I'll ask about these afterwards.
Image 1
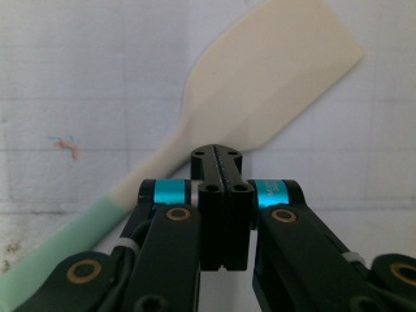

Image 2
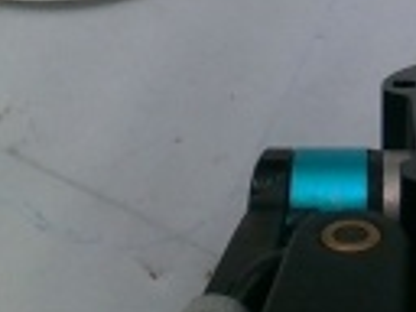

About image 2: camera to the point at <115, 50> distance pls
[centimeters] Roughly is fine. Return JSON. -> {"answer_cm": 19}
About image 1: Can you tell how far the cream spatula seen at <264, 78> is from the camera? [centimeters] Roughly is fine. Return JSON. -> {"answer_cm": 11}
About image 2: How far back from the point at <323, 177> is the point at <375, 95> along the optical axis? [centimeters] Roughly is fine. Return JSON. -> {"answer_cm": 10}
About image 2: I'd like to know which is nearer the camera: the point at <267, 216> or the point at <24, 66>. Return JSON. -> {"answer": "point at <267, 216>"}
